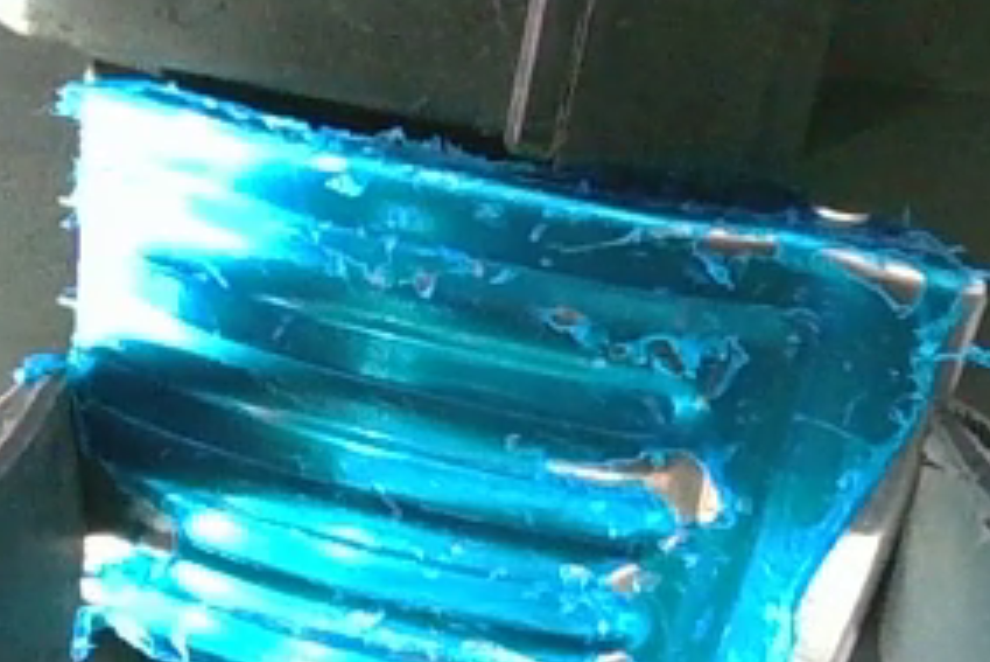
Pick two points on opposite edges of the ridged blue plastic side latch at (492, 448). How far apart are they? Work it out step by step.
Actual size ≈ 7.7 cm
Opposite edges: (72, 367), (882, 525)
Size in pixels = √((882 − 72)² + (525 − 367)²) = 825 px
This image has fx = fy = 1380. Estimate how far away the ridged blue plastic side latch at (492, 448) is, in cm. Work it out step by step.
Distance = focal length × actual size / size in pixels = 1380 × 7.7 / 825 = 12.9 cm
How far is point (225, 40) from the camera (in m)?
0.116
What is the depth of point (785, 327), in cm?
11.9
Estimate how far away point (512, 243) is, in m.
0.117
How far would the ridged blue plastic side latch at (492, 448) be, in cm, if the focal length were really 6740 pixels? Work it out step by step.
Distance = focal length × actual size / size in pixels = 6740 × 7.7 / 825 = 62.9 cm
